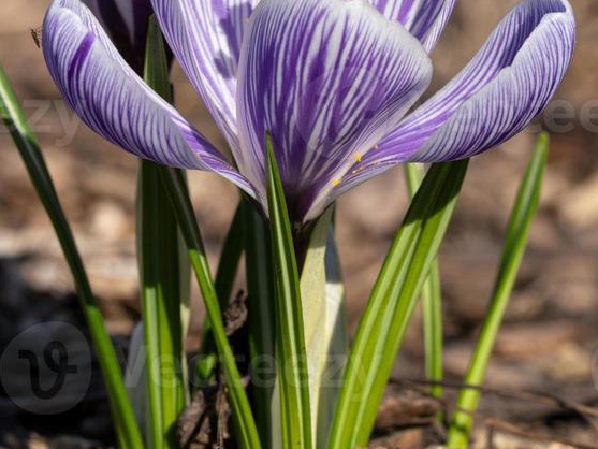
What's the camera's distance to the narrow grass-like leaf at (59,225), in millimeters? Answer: 236 millimeters.
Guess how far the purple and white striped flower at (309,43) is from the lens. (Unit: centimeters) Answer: 20.1 centimeters.
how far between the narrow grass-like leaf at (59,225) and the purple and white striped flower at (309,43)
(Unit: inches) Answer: 2.1 inches.
